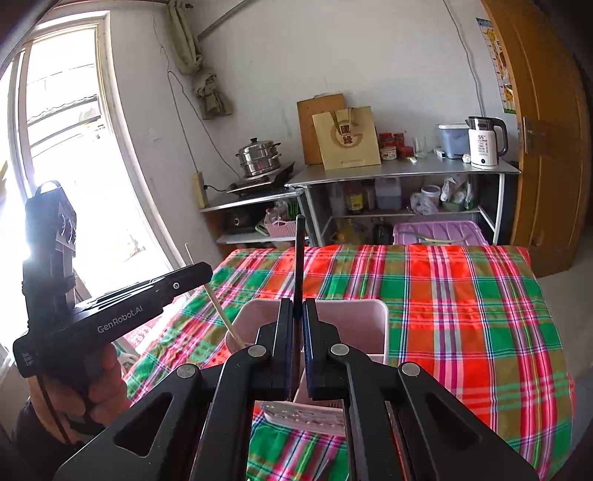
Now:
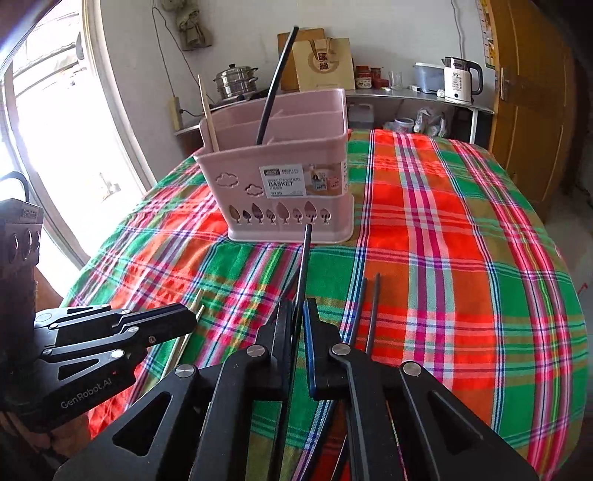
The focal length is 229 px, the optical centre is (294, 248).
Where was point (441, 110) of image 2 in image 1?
[467, 174]
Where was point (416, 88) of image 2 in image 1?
[441, 153]
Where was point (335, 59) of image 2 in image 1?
[359, 132]
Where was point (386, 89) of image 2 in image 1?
[412, 160]
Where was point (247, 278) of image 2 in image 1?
[286, 463]
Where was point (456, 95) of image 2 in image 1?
[483, 161]
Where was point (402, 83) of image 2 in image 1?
[426, 148]
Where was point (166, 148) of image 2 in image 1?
[193, 227]
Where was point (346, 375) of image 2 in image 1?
on the gripper
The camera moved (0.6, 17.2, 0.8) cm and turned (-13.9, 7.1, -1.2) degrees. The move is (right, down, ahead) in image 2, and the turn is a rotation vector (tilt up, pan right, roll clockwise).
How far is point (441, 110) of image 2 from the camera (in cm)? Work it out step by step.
In image 1: (467, 174)
Lens distortion: too large to triangulate
Estimated depth ≈ 96.4 cm
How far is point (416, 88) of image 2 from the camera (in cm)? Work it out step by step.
In image 1: (441, 153)
Lens distortion: too large to triangulate
Estimated depth ≈ 91.1 cm
